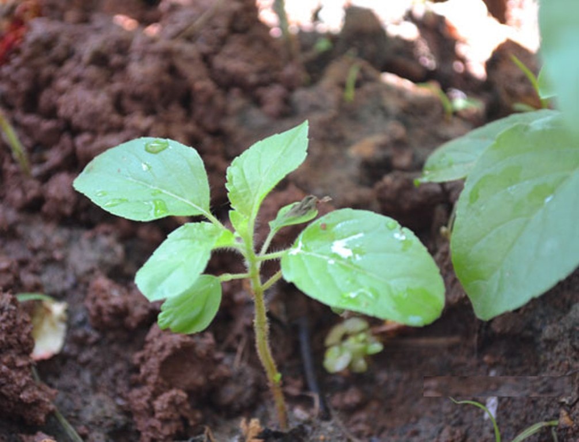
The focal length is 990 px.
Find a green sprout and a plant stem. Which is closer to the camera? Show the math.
Green sprout: at (308, 263), depth ≈ 19.5 cm
Plant stem: at (265, 338), depth ≈ 22.5 cm
Comparison: 19.5 < 22.5
Answer: green sprout
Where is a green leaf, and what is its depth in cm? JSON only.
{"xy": [366, 267], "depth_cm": 19.2}
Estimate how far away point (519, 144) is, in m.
0.205
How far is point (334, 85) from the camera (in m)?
0.326
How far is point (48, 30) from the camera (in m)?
0.304
